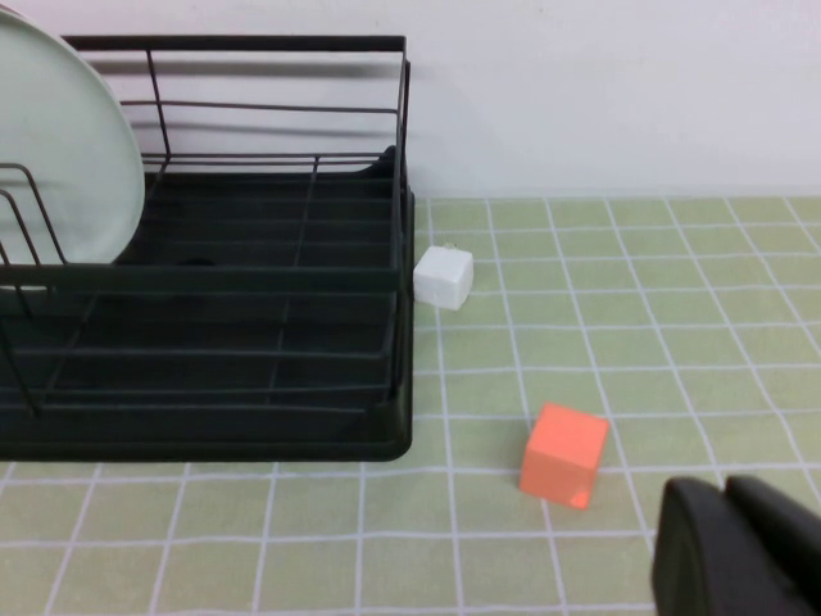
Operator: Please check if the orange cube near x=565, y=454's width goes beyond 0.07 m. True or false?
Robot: False
